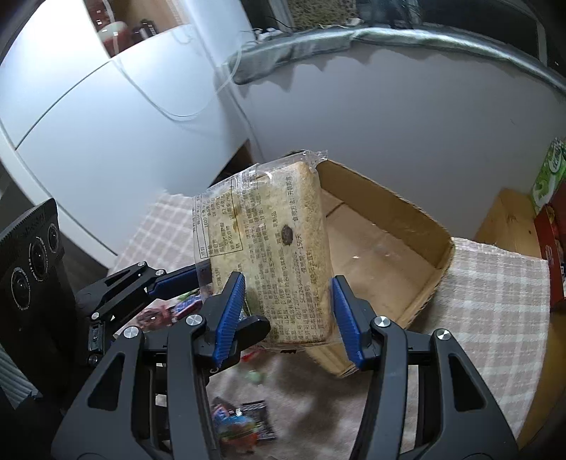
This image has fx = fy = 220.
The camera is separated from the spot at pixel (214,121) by 26 in.
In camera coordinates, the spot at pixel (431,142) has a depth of 20 in.
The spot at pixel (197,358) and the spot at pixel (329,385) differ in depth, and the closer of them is the spot at pixel (197,358).
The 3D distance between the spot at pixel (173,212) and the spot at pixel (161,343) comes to 17 in.
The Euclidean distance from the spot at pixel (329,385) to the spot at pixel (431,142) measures 25 in.
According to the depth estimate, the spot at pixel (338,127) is 24 in from the camera.
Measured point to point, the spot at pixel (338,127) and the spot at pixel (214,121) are 16 in apart.
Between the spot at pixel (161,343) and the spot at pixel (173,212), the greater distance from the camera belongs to the spot at pixel (173,212).
